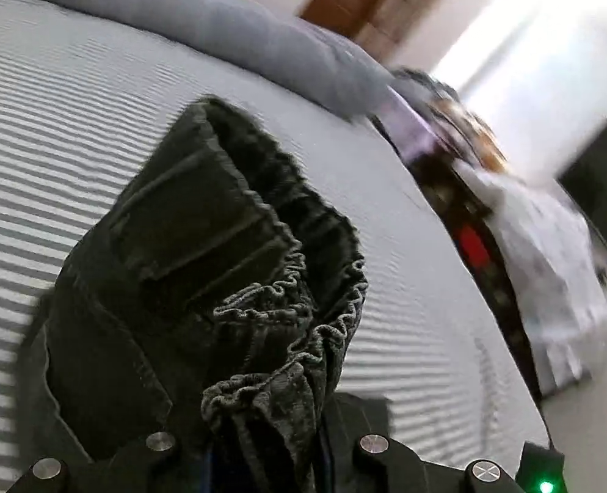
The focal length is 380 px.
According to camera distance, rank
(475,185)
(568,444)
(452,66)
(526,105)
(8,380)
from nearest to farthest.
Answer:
(8,380)
(568,444)
(475,185)
(526,105)
(452,66)

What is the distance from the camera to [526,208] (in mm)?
1633

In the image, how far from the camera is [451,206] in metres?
2.017

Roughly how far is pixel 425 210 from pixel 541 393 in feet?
3.489

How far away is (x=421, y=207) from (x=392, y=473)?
101.6 cm

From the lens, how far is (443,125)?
2.144 meters

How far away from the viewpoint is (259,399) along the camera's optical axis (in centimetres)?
7.4

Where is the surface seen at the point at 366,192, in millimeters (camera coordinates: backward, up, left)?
(-804, 118, -136)

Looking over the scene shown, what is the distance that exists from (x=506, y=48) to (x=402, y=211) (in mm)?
2485

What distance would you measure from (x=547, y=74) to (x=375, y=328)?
2.607 meters

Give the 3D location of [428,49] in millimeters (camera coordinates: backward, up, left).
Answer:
(-3008, 1813, -1189)

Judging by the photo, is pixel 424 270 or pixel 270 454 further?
pixel 424 270

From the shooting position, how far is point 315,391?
0.274ft

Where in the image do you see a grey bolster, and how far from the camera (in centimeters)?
(154, 0), 71.5 centimeters

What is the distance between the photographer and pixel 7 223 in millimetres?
252

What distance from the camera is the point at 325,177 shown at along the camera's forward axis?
71.6cm

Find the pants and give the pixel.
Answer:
(227, 275)

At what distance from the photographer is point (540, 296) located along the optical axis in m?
1.468

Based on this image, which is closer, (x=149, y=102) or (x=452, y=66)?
(x=149, y=102)
